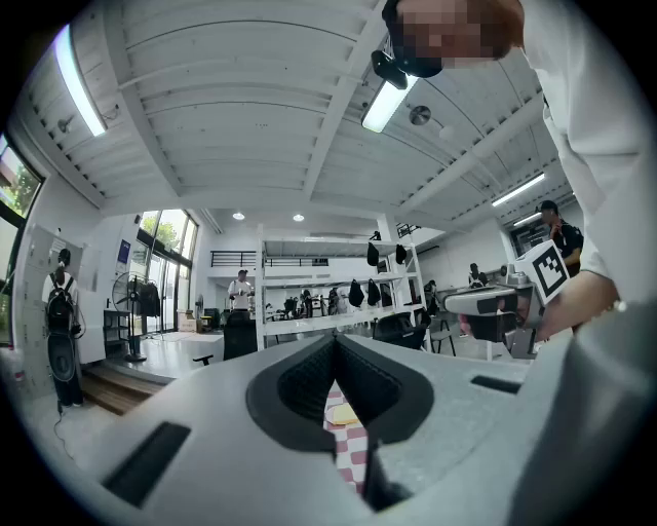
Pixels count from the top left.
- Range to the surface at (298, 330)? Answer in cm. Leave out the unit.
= 124.0
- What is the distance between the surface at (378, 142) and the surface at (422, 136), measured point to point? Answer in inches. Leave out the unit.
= 21.1
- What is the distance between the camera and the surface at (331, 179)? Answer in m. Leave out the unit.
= 2.042
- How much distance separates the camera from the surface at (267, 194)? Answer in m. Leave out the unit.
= 1.985
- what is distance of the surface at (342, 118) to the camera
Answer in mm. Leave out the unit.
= 1179
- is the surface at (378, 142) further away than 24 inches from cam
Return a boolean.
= true
